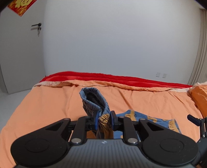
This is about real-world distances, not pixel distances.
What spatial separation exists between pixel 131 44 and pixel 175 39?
0.925m

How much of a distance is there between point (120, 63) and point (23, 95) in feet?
5.493

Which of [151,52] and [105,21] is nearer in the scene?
[105,21]

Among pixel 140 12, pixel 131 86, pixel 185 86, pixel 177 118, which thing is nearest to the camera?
pixel 177 118

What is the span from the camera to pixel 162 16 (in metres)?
1.018

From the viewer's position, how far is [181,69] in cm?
157.1

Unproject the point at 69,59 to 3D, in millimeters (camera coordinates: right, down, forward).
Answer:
(-547, -439, 1306)

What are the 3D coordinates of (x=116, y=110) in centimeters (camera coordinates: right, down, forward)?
(4.1, 8.3, 36.3)

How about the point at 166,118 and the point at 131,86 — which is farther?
the point at 131,86

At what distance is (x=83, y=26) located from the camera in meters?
1.074

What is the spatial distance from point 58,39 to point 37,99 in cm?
115.6

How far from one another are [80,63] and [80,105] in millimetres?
1125

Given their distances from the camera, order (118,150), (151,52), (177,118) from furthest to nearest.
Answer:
(151,52) > (177,118) > (118,150)

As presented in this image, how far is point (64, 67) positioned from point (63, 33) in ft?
1.734

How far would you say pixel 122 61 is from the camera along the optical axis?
1.399 m

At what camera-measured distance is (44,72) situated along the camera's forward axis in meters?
1.350

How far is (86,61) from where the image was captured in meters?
1.352

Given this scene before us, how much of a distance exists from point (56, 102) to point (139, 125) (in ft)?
1.148

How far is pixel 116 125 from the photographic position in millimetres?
96

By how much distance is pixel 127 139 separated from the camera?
6.0 cm

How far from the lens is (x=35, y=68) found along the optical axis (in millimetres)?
1176

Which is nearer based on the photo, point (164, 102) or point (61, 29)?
point (164, 102)

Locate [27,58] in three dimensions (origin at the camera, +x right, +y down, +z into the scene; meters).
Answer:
(-1.179, -0.455, 1.023)
